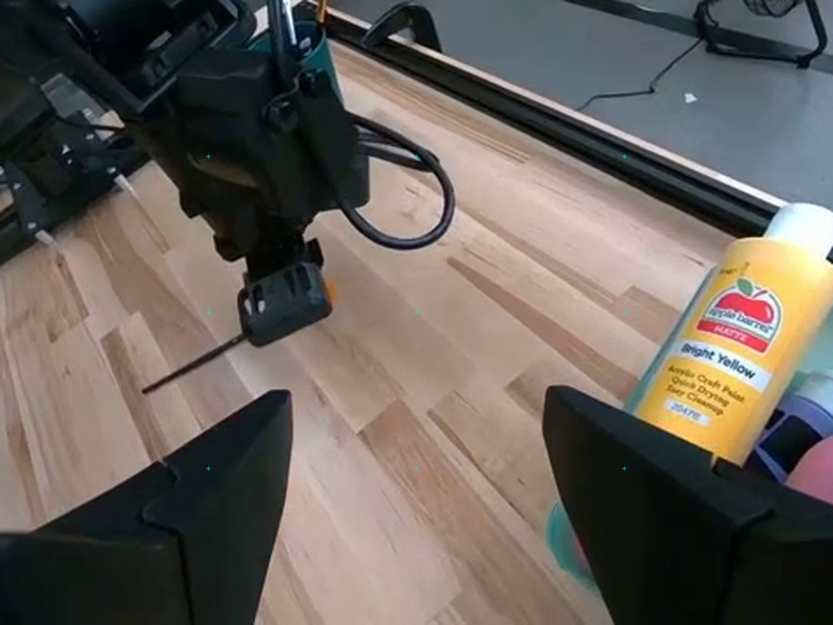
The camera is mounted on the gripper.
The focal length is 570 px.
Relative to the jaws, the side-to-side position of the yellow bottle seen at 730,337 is 14.4 cm right.
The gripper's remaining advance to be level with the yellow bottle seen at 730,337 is 12.9 cm.
